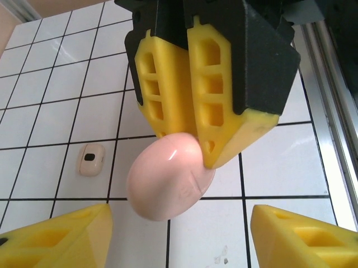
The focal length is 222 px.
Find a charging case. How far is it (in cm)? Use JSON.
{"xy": [166, 179], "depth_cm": 9.5}
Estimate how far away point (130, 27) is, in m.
0.492
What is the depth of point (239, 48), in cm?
7.4
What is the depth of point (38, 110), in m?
0.465
